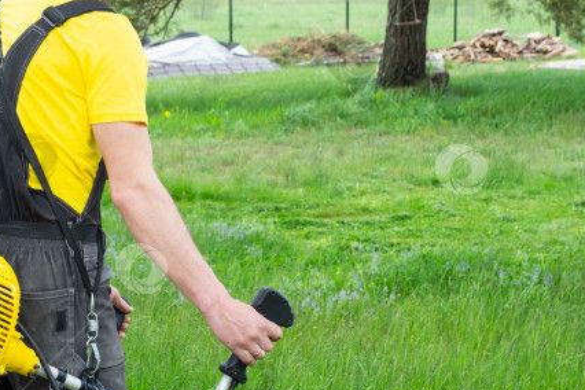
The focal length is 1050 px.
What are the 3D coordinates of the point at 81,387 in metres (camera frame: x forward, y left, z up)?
(2.52, 0.51, -0.47)

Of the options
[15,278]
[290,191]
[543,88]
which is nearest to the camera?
[15,278]

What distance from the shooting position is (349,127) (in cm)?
1360

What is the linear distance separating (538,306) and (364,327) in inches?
39.7

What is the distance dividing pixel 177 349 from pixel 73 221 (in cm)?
200

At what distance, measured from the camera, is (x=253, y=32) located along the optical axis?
36.9 metres

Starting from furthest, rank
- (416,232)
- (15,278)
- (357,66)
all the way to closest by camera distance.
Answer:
(357,66) > (416,232) > (15,278)

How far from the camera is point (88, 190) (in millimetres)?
2609

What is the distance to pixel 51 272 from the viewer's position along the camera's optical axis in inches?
100

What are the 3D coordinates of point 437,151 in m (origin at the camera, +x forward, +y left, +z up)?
(11.61, -1.58, 0.47)

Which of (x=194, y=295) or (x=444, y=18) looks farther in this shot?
(x=444, y=18)

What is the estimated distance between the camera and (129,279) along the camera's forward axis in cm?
592

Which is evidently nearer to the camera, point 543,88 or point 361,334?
point 361,334

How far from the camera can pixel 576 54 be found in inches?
970

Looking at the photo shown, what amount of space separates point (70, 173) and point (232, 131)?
35.0 ft

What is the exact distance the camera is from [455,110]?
14015 mm

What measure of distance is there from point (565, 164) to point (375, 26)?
28.4m

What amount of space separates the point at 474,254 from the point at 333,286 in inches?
39.9

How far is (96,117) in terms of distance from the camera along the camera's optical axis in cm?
242

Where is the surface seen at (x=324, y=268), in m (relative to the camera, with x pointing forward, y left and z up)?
(6.84, -0.21, -0.48)

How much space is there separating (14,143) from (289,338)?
2.65 meters

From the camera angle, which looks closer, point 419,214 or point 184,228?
point 184,228

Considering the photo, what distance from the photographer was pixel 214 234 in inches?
289
